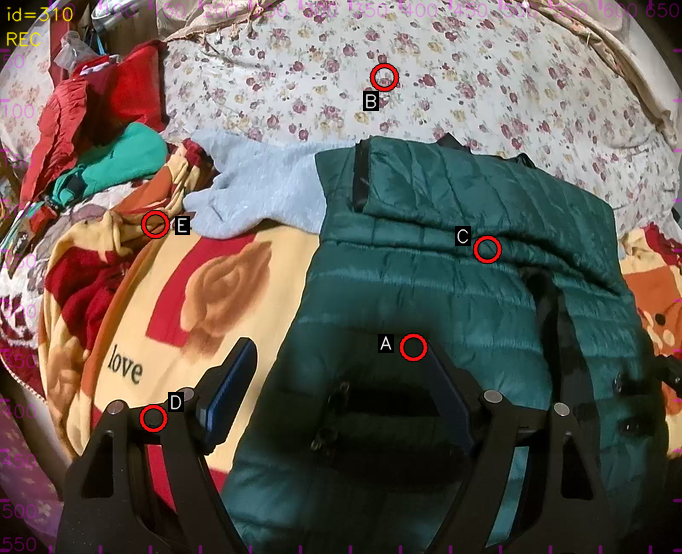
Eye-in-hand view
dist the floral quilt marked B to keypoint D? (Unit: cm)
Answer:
53.3 cm
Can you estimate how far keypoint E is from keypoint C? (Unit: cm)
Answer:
43.0 cm
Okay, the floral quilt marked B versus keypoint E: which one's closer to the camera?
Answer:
keypoint E
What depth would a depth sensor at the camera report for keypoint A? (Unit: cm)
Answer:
17.3 cm
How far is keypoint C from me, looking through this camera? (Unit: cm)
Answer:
23.0 cm
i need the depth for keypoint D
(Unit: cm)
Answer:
6.1 cm
